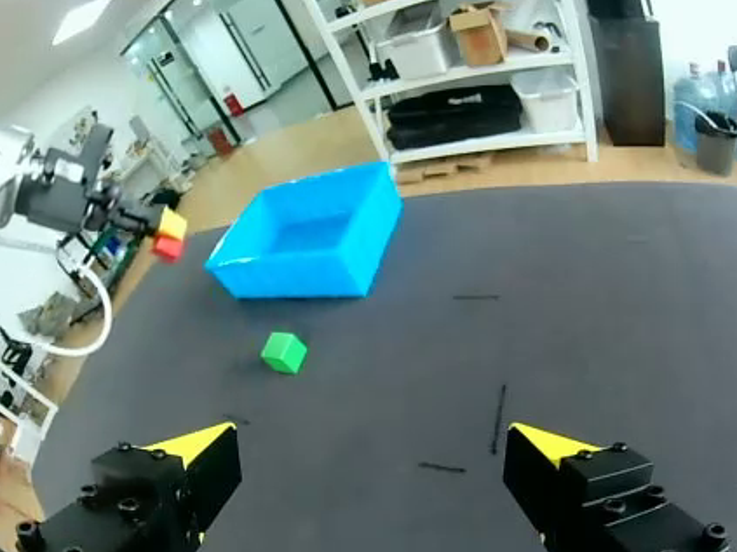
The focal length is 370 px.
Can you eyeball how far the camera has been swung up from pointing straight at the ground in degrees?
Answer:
51
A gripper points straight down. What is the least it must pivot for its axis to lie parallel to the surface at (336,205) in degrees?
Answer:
6
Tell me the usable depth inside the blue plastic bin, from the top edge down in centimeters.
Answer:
7.2
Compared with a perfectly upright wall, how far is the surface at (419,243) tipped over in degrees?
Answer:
90
